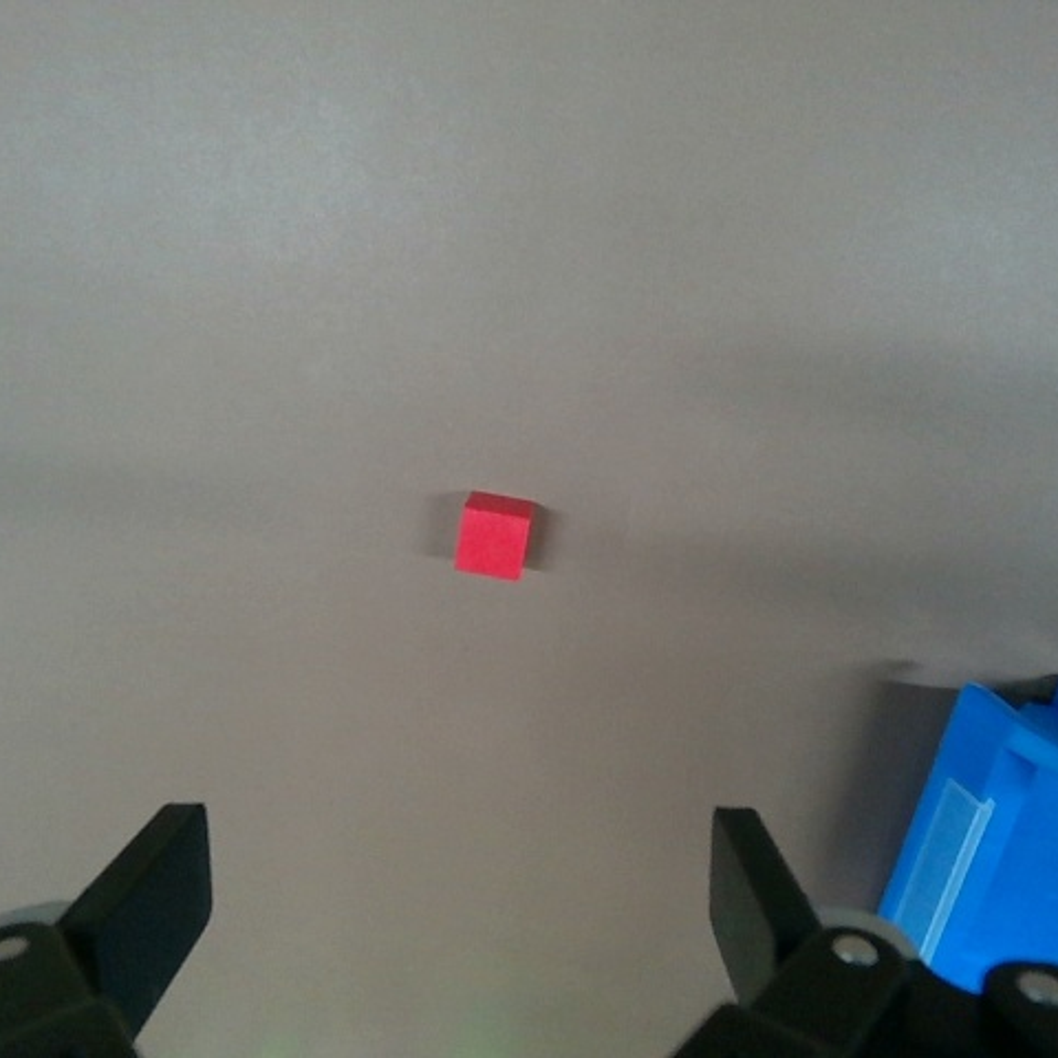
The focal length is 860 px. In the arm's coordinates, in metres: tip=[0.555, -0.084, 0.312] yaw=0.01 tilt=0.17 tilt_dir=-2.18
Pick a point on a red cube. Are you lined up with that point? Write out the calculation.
Red cube: pixel (499, 536)
Going straight down, the gripper lands at: (553, 520)
Error right in the image ≈ -0.027 m
Error up in the image ≈ -0.003 m
Image right, in the arm's axes = (cos(yaw), sin(yaw)) = (cos(0.01), sin(0.01)) = (1.000, 0.010)
Image up, in the arm's axes = (-sin(yaw), cos(yaw)) = (-0.010, 1.000)
Move = error right × image right + error up × image up = -0.027 × (1.000, 0.010) + (-0.003) × (-0.010, 1.000) = (-0.027, -0.003) m
New position = tip + move = (0.555, -0.084) + (-0.027, -0.003) = (0.528, -0.087) m
Length of the move = √((-0.027)² + (-0.003)²) = 0.027 m
Lined up (within 0.02 m)? 0.027 ≥ 0.02, so no
